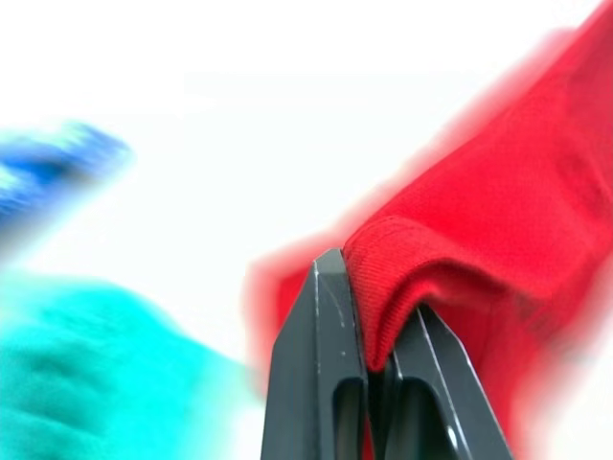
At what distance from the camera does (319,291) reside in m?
0.069

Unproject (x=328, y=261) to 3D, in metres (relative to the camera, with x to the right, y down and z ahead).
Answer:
(0.004, 0.006, 0.077)

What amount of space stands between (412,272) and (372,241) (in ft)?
0.040

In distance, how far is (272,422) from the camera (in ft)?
0.180

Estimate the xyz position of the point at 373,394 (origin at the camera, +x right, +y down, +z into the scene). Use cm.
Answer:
(1.1, 2.8, 6.4)

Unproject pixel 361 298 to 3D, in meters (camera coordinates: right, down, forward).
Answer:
(0.010, 0.012, 0.068)

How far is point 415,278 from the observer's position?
0.071m

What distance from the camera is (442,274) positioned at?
8.5 centimetres

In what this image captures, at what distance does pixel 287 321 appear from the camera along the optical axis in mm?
67

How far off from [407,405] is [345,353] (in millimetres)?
13

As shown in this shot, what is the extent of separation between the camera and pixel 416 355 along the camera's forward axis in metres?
0.061

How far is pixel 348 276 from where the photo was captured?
7.2 cm

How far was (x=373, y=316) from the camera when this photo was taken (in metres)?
0.065

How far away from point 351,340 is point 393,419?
1.4cm

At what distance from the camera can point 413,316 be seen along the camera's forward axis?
6.6 centimetres

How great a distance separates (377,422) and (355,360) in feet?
0.046
